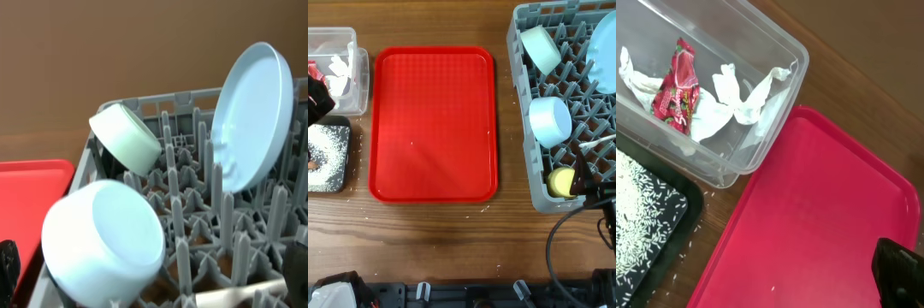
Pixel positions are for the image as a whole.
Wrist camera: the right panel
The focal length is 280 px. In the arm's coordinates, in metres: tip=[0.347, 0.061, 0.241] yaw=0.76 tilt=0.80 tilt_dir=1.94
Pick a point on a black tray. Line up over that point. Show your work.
Black tray: pixel (663, 185)
Spot straight below the gripper: (660, 238)
Error right in the image: about -0.001 m
Error up in the image: about 0.062 m
Image right, in the arm's axes = (cos(yaw), sin(yaw)) = (cos(0.76), sin(0.76)) = (0.725, 0.689)
Image up, in the arm's axes = (-sin(yaw), cos(yaw)) = (-0.689, 0.725)
Move = error right * image right + error up * image up = -0.001 * (0.725, 0.689) + 0.062 * (-0.689, 0.725) = (-0.043, 0.044) m
New position = tip + move = (0.347, 0.061) + (-0.043, 0.044) = (0.304, 0.105) m
Distance to move = sqrt((-0.043)^2 + 0.044^2) = 0.062 m
Lined up before the move (within 0.02 m)? 0.062 >= 0.02, so no
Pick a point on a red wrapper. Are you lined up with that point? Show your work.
Red wrapper: pixel (676, 86)
Spot straight below the gripper: (660, 238)
Error right in the image: about 0.004 m
Error up in the image: about 0.184 m
Image right, in the arm's axes = (cos(yaw), sin(yaw)) = (cos(0.76), sin(0.76)) = (0.725, 0.689)
Image up, in the arm's axes = (-sin(yaw), cos(yaw)) = (-0.689, 0.725)
Move = error right * image right + error up * image up = 0.004 * (0.725, 0.689) + 0.184 * (-0.689, 0.725) = (-0.124, 0.136) m
New position = tip + move = (0.347, 0.061) + (-0.124, 0.136) = (0.223, 0.197) m
Distance to move = sqrt((-0.124)^2 + 0.136^2) = 0.184 m
Lined up (within 0.02 m)? 0.184 >= 0.02, so no
